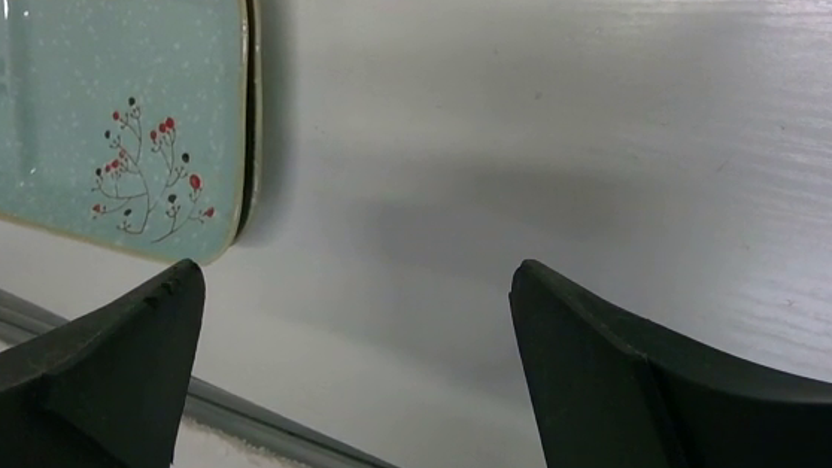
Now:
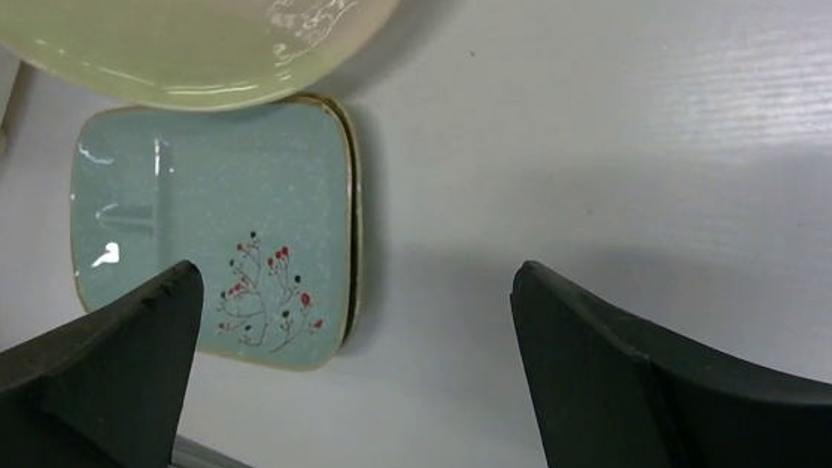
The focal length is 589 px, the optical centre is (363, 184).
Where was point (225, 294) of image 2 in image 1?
[101, 171]
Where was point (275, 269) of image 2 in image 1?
[158, 144]
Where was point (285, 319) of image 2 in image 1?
[171, 204]
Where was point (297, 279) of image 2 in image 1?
[185, 158]
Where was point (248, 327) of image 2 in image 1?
[128, 211]
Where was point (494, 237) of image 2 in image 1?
[421, 120]
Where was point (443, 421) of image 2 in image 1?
[351, 320]
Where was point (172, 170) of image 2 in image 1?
[26, 13]
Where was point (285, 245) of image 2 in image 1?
[170, 116]
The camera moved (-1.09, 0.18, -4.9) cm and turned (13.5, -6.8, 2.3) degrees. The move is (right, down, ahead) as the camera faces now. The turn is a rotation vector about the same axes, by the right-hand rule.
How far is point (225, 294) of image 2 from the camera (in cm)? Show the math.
Same point in image 1: (101, 171)
Lens distortion: small
Without the rotation = (101, 171) rotated by (-13.5, 6.8, -2.3) degrees = (178, 318)
Disparity in x = 178 − 225 = -47 px
Pixels from centre = 178 − 363 = -185 px
Depth = (focal length × move right − pixels from centre × move ahead) ÷ disparity = (589 × (-1.09) − (-185) × (-4.9)) ÷ (-47) = (-642.01 − 906.5) ÷ (-47) = -1548.51 ÷ (-47) = 32.9 cm
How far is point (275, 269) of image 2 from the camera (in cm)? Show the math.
Same point in image 1: (158, 144)
Lens distortion: small
Without the rotation = (158, 144) rotated by (-13.5, 6.8, -2.3) degrees = (233, 290)
Disparity in x = 233 − 275 = -42 px
Pixels from centre = 233 − 363 = -130 px
Depth = (focal length × move right − pixels from centre × move ahead) ÷ disparity = (589 × (-1.09) − (-130) × (-4.9)) ÷ (-42) = (-642.01 − 637) ÷ (-42) = -1279.01 ÷ (-42) = 30.5 cm
